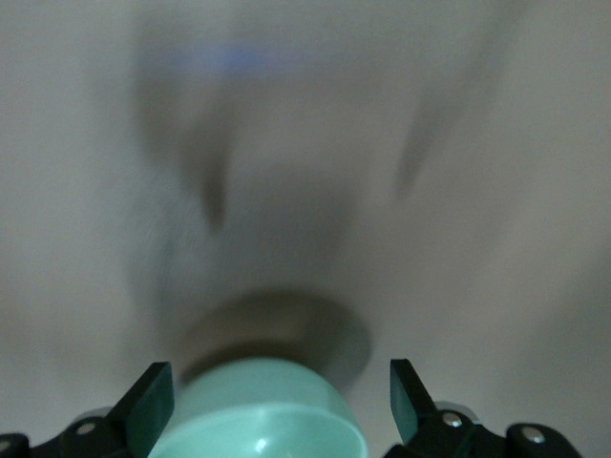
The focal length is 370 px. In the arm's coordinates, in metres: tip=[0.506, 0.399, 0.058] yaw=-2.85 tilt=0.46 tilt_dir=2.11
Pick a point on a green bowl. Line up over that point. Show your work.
Green bowl: pixel (265, 407)
Where the gripper would land: (275, 280)
Offset right in the picture: about -0.010 m
Offset up in the picture: about -0.045 m
Picture right, in the arm's axes = (cos(yaw), sin(yaw)) = (cos(-2.85), sin(-2.85)) = (-0.958, -0.287)
Picture up, in the arm's axes = (-sin(yaw), cos(yaw)) = (0.287, -0.958)
Move = offset right * picture right + offset up * picture up = -0.010 * (-0.958, -0.287) + (-0.045) * (0.287, -0.958) = (-0.003, 0.046) m
Target = tip + move = (0.506, 0.399) + (-0.003, 0.046) = (0.503, 0.445) m
Distance to move = sqrt((-0.003)^2 + 0.046^2) = 0.046 m
Lined up to begin with (within 0.02 m)? 0.046 >= 0.02, so no
